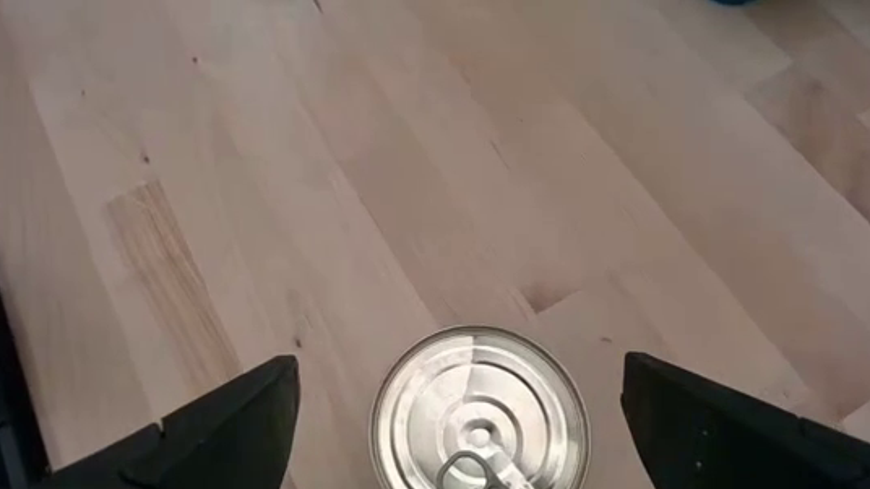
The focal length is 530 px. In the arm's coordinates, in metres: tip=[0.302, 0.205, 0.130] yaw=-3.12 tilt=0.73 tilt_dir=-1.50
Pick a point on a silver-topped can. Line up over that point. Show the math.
Silver-topped can: at (479, 434)
Spot straight below the gripper: (452, 433)
Offset right in the picture ≈ 0.011 m
Offset up in the picture ≈ 0.000 m
Picture right, in the arm's axes = (cos(yaw), sin(yaw)) = (cos(-3.12), sin(-3.12)) = (-1.000, -0.022)
Picture up, in the arm's axes = (-sin(yaw), cos(yaw)) = (0.022, -1.000)
Move = offset right · picture right + offset up · picture up = 0.011 · (-1.000, -0.022) + 0.000 · (0.022, -1.000) = (-0.011, 0.000) m
Target = tip + move = (0.302, 0.205) + (-0.011, 0.000) = (0.291, 0.205) m
Distance to move = √((-0.011)² + 0.000²) = 0.011 m
Lined up to begin with (within 0.02 m)? 0.011 < 0.02, so yes
